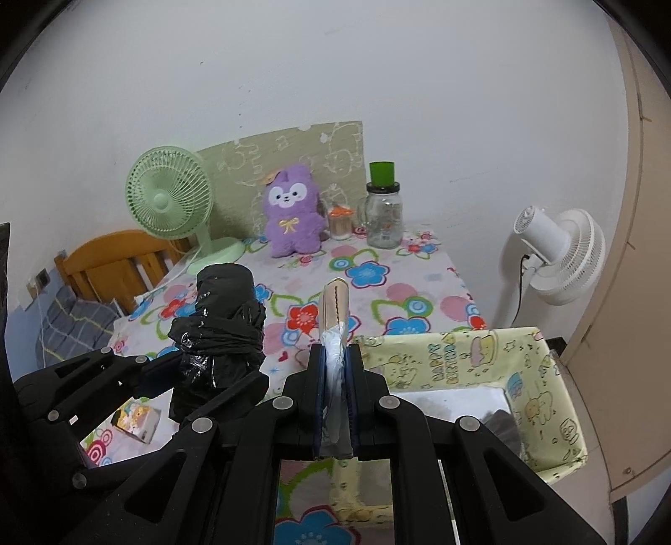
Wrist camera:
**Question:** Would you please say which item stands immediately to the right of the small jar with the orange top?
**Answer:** A clear jar with a green cap stands immediately to its right.

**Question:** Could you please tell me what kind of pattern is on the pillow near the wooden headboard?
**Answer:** Plaid, with crossing lines

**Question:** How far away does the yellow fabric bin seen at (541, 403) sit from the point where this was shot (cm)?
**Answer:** 16.3

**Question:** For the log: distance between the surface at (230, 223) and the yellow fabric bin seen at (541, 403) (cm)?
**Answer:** 78.5

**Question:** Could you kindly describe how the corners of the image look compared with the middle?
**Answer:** The upper corners are dark, while the middle is brighter.

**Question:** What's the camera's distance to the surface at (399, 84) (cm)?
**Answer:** 46.1

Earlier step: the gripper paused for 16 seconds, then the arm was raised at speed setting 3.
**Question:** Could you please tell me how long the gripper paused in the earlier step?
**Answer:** 16 seconds

